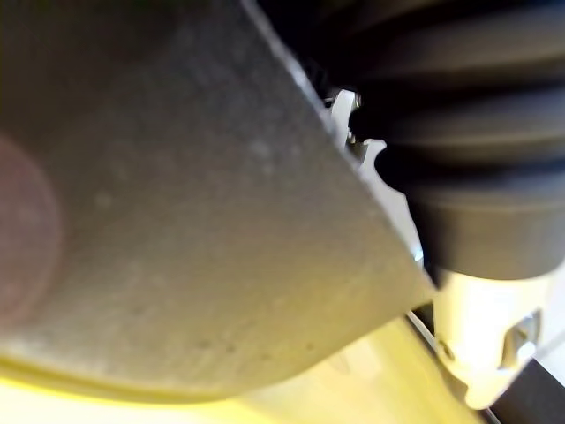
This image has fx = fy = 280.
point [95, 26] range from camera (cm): 3.7
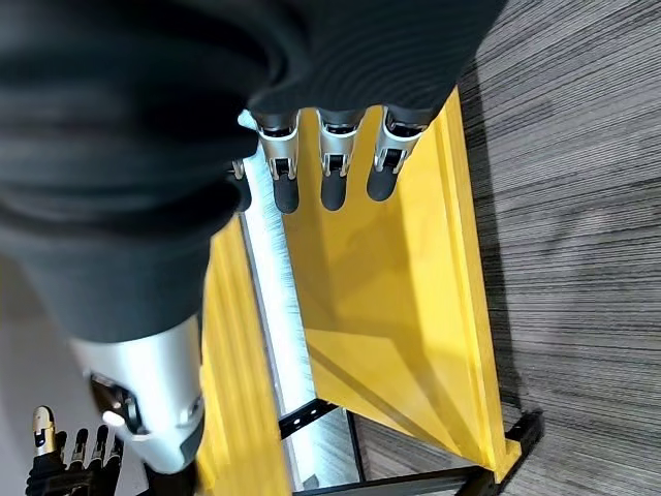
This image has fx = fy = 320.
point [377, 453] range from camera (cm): 93.6
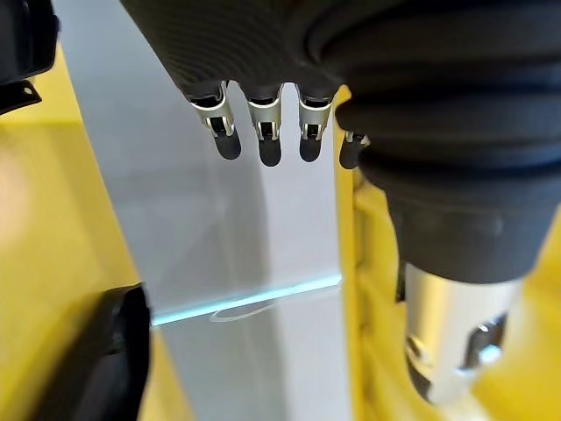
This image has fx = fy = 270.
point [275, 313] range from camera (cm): 101.5
